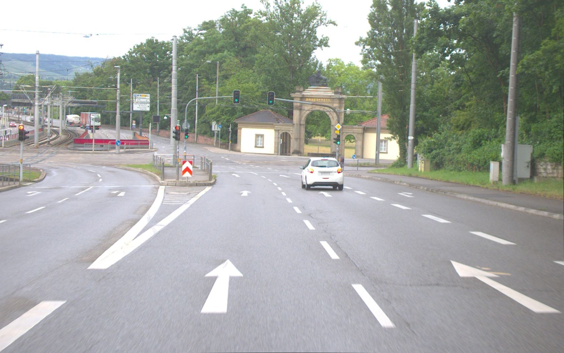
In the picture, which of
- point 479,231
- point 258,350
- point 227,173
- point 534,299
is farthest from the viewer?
point 227,173

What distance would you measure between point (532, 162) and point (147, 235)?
94.0 feet

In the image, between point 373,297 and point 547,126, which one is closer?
point 373,297

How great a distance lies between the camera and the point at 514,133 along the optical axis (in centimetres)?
5203

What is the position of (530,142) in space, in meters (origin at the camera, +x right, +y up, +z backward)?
(10.78, 1.31, -43.33)

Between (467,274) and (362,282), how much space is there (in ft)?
5.71

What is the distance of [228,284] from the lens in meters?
11.5

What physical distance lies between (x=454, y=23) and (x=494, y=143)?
8885mm

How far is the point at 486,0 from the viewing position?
5727 cm

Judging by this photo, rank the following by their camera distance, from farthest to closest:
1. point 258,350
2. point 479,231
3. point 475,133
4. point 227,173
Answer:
point 475,133 > point 227,173 > point 479,231 > point 258,350

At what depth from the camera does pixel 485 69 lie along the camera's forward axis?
2682 inches

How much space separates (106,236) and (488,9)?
123 ft

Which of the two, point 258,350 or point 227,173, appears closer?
point 258,350

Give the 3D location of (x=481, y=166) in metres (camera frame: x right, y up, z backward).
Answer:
(10.57, 0.35, -52.72)

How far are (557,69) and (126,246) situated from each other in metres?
34.8

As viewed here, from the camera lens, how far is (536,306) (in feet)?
32.6

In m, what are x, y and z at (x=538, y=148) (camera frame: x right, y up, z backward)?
(11.08, 1.03, -43.26)

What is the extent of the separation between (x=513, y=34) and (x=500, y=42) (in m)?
9.11

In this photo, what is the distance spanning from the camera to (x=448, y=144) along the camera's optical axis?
68.1 meters

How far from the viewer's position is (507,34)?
1976 inches

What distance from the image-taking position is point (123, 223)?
21.4m

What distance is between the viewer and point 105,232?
61.4ft

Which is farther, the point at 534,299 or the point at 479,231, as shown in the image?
the point at 479,231
